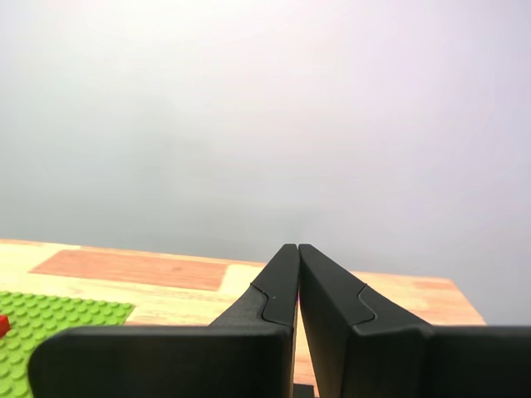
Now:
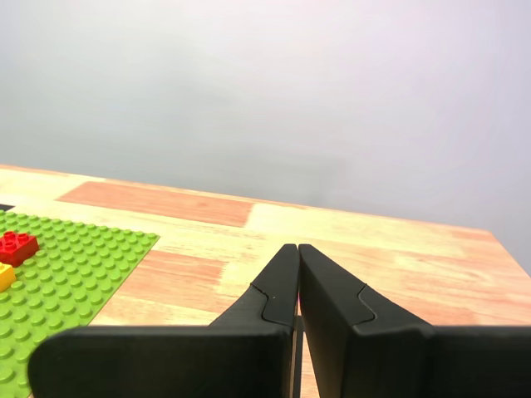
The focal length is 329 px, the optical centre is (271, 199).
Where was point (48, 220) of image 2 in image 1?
[21, 295]
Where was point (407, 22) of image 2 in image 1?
[363, 87]
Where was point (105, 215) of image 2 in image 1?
[80, 286]
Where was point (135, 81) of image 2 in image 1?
[112, 144]
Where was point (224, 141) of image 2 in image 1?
[200, 197]
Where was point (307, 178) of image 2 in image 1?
[282, 229]
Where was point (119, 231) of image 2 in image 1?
[93, 303]
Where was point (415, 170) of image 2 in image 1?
[384, 218]
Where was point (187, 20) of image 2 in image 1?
[162, 88]
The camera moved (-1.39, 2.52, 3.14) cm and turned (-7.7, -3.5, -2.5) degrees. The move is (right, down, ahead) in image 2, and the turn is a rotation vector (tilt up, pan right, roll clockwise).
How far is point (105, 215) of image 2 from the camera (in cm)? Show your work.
In image 1: (80, 286)
Lens distortion: small
With the camera's turn undone = (80, 286) rotated by (7.7, 3.5, 2.5) degrees = (108, 231)
Parallax in y = 231 - 215 = 16 px
Pixels from centre = 231 - 199 = 32 px
Depth = (focal length * move down - pixels from centre * move ahead) / parallax = (329 * 2.52 - 32 * 3.14) / 16 = (829.08 - 100.48) / 16 = 728.6 / 16 = 45.5 cm
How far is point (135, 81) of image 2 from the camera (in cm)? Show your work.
In image 1: (112, 144)
Lens distortion: small
With the camera's turn undone = (112, 144) rotated by (7.7, 3.5, 2.5) degrees = (135, 93)
Parallax in y = 93 - 81 = 12 px
Pixels from centre = 93 - 199 = -106 px
Depth = (focal length * move down - pixels from centre * move ahead) / parallax = (329 * 2.52 - (-106) * 3.14) / 12 = (829.08 - (-332.84)) / 12 = 1161.92 / 12 = 96.8 cm
